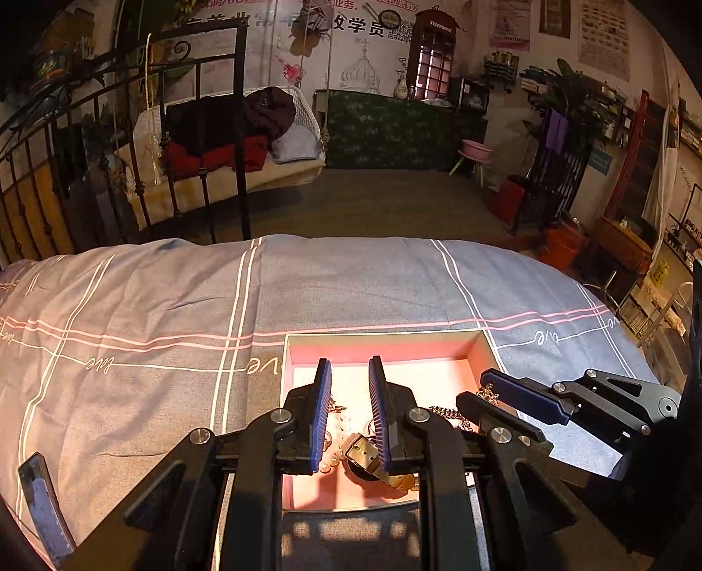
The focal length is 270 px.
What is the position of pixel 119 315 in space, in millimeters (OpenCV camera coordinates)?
(-335, 28, 281)

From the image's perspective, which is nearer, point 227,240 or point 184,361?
point 184,361

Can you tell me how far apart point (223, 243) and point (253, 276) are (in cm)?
12.5

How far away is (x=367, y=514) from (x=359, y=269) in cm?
31.0

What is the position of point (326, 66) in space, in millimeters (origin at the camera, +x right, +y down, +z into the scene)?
(-230, -2150, 1833)

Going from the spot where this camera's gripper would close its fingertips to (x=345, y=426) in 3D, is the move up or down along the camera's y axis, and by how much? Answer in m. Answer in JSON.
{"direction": "down", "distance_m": 0.082}

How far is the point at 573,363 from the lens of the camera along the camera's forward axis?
288 millimetres

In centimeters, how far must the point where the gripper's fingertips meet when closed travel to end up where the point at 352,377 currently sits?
13.7

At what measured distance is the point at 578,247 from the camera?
61.36 inches

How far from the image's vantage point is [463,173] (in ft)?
8.572

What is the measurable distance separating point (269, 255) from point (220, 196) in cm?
101.8

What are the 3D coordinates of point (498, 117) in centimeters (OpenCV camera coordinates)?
(169.7, -205.4, 225.3)

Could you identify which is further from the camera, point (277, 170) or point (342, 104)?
point (342, 104)

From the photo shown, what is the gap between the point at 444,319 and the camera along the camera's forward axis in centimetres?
32.9

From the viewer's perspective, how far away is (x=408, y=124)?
2.163 metres

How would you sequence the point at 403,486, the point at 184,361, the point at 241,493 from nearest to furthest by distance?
the point at 241,493 < the point at 403,486 < the point at 184,361

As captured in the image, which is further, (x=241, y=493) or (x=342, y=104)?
(x=342, y=104)

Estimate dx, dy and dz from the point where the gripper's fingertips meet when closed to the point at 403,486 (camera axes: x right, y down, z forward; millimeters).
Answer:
(37, 98, 21)

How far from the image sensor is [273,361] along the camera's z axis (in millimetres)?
269

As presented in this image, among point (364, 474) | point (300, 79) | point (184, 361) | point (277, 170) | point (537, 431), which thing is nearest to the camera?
point (537, 431)

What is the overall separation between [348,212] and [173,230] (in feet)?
3.435

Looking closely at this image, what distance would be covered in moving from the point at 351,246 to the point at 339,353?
22.4 cm

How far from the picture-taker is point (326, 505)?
168mm

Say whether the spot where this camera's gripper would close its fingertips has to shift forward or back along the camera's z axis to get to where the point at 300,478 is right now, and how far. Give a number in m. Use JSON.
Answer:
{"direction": "forward", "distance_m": 0.052}

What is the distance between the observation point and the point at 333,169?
2.248 meters

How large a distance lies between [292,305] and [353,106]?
2259 millimetres

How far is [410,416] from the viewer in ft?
0.253
